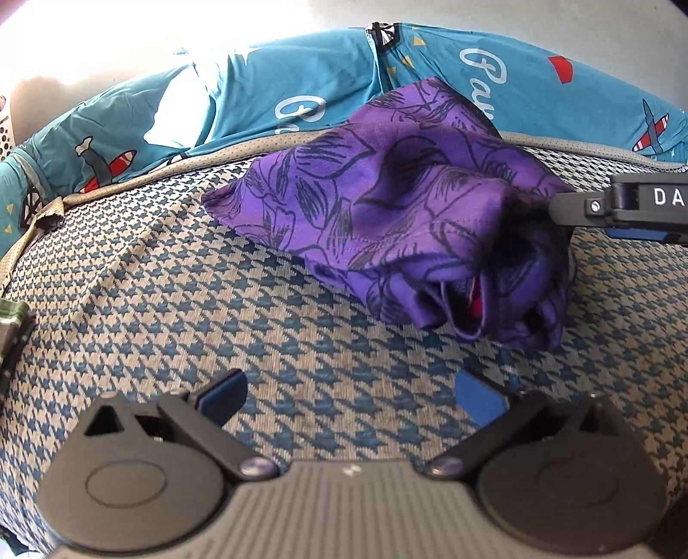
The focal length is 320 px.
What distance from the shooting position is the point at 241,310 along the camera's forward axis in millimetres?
248

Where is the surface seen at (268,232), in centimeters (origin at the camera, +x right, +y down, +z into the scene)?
(-6.7, -5.3, 25.0)

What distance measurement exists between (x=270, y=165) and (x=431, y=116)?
0.142 metres

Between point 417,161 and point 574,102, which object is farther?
point 574,102

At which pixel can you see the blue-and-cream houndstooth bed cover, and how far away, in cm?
(215, 310), 24.9 cm

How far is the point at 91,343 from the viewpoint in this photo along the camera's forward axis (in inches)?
8.87

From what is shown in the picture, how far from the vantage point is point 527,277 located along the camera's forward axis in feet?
0.526

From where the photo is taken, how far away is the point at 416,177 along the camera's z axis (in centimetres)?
18.8

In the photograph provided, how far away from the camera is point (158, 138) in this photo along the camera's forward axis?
1.346 ft

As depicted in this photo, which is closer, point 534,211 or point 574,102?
point 534,211

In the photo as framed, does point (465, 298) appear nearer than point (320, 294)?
Yes

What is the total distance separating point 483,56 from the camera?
0.370m

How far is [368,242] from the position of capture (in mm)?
176

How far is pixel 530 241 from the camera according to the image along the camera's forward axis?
0.158 meters

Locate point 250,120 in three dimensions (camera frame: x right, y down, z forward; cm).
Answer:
(-15.2, -26.9, 41.6)

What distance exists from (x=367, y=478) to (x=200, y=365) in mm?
194

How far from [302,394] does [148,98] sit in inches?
20.33

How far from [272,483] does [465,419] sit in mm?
156
